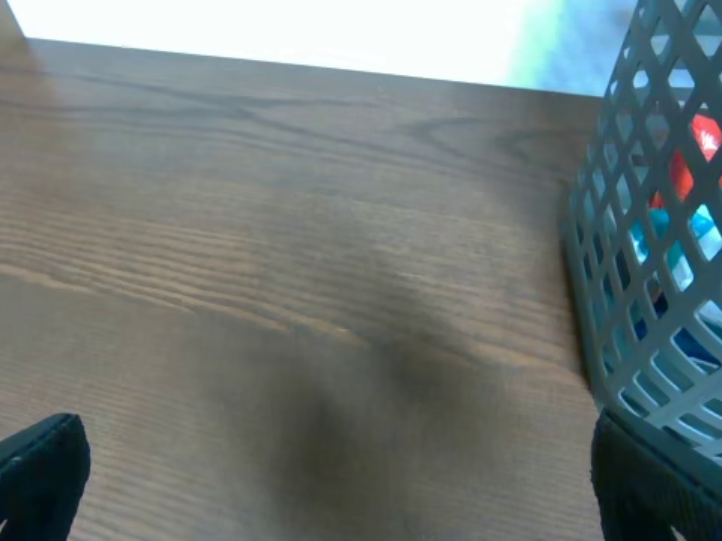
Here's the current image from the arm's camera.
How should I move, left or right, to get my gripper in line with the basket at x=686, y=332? Right
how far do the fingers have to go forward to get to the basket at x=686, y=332 Around 4.7 in
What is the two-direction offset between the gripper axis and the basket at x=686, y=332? 6.8 in to the right / 2.1 in down
